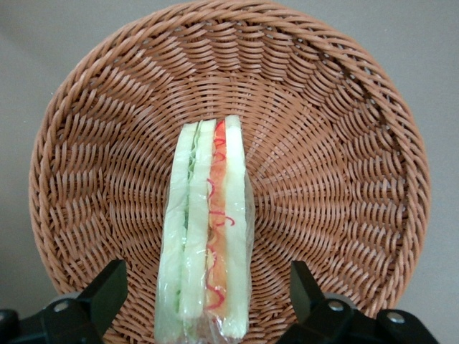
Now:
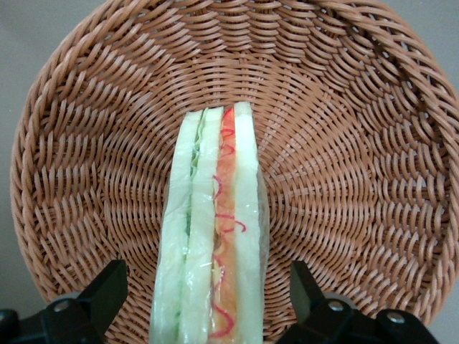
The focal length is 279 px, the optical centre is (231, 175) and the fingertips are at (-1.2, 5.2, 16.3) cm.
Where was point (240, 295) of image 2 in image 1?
[229, 276]
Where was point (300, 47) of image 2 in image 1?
[282, 68]
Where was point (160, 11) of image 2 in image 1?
[161, 39]
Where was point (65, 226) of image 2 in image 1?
[75, 224]
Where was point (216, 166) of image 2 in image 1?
[209, 171]
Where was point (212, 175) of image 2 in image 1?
[206, 178]
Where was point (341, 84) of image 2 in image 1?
[318, 100]
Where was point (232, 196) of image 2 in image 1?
[223, 195]
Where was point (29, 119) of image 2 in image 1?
[47, 130]
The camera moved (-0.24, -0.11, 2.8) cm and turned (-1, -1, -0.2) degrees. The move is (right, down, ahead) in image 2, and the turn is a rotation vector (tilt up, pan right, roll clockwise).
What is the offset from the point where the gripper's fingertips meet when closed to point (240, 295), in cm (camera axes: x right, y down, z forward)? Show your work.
Match in image 1: (229, 276)
Lens distortion: small
With the camera's turn undone = (229, 276) rotated by (1, 1, 0.2) degrees = (234, 271)
Disparity in y = 271 - 295 = -24 px
Pixels from centre = 271 - 175 = 96 px
Depth = (focal length · move down - pixels from centre · move ahead) / disparity = (279 · (-0.11) - 96 · 2.8) / (-24) = (-30.69 - 268.8) / (-24) = -299.49 / (-24) = 12.5 cm
Right of the camera = (x - centre x) · depth / focal length = (240 - 231) · 12.5 / 279 = 0.4 cm
Down from the camera = (y - centre y) · depth / focal length = (295 - 175) · 12.5 / 279 = 5.4 cm
From the fingertips = (right, down, depth) - fingertips = (0.4, 5.4, 12.5) - (-1.2, 5.2, 16.3) = (1.6, 0.2, -3.8) cm
Would the fingertips close on that exact spot? maybe
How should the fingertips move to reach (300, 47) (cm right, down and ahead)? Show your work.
Match in image 1: (282, 68)
Lens distortion: small
With the camera's turn undone = (282, 68) rotated by (1, 1, 0.2) degrees = (288, 62)
Disparity in y = 62 - 47 = 15 px
Pixels from centre = 62 - 175 = -113 px
Depth = (focal length · move down - pixels from centre · move ahead) / disparity = (279 · (-0.11) - (-113) · 2.8) / 15 = (-30.69 - (-316.4)) / 15 = 285.71 / 15 = 19.0 cm
Right of the camera = (x - centre x) · depth / focal length = (300 - 231) · 19.0 / 279 = 4.7 cm
Down from the camera = (y - centre y) · depth / focal length = (47 - 175) · 19.0 / 279 = -8.7 cm
From the fingertips = (right, down, depth) - fingertips = (4.7, -8.7, 19.0) - (-1.2, 5.2, 16.3) = (5.9, -13.9, 2.7) cm
Would the fingertips close on that exact spot? no
